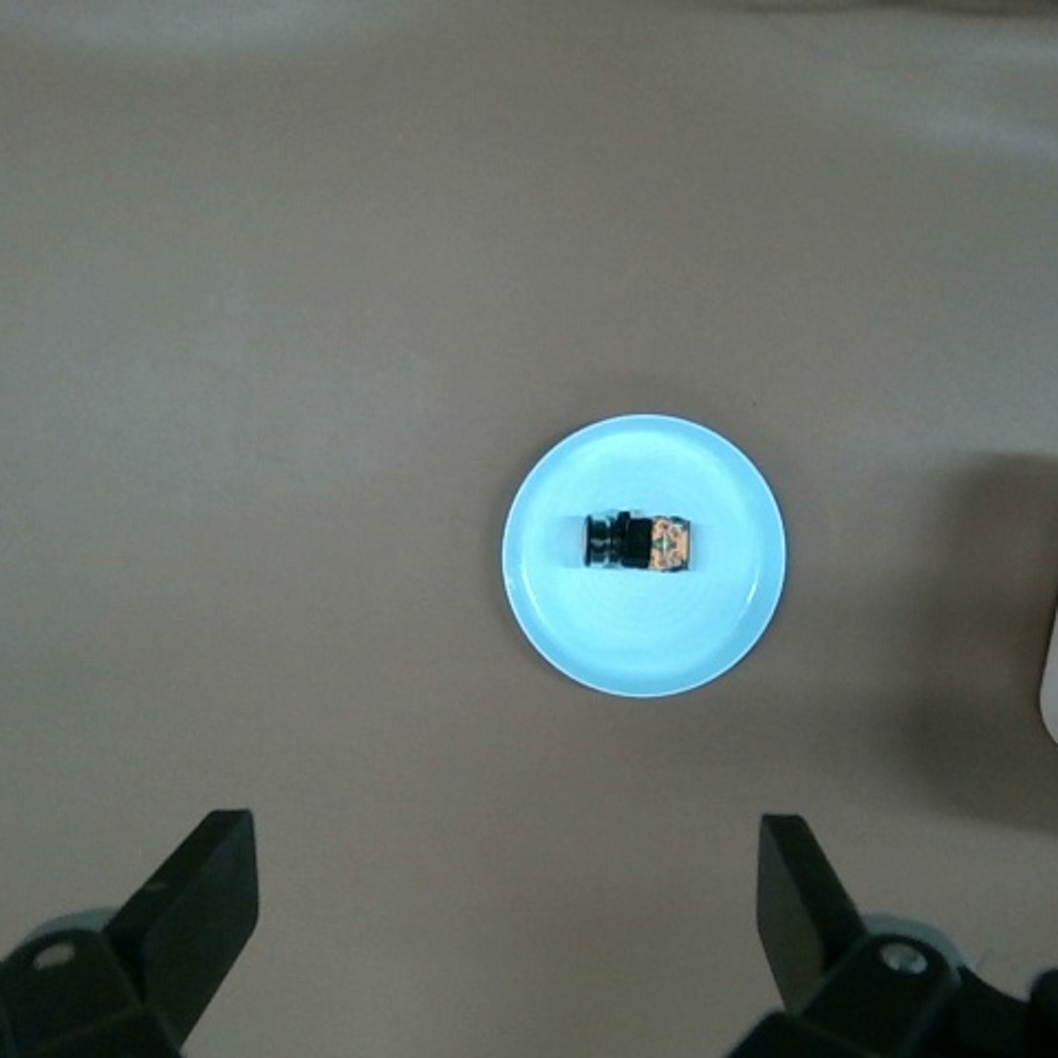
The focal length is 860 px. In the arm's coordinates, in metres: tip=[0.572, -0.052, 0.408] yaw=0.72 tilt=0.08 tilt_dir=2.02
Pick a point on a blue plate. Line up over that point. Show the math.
Blue plate: pixel (633, 633)
Going straight down, the gripper lands at: (534, 624)
Offset right in the image ~ 0.067 m
Offset up in the image ~ -0.008 m
Image right, in the arm's axes = (cos(yaw), sin(yaw)) = (cos(0.72), sin(0.72)) = (0.752, 0.659)
Image up, in the arm's axes = (-sin(yaw), cos(yaw)) = (-0.659, 0.752)
Move = offset right * image right + offset up * image up = 0.067 * (0.752, 0.659) + (-0.008) * (-0.659, 0.752) = (0.056, 0.038) m
New position = tip + move = (0.572, -0.052) + (0.056, 0.038) = (0.628, -0.014) m
Distance to move = sqrt(0.056**2 + 0.038**2) = 0.068 m
Lined up to begin with (within 0.02 m)? 0.068 >= 0.02, so no
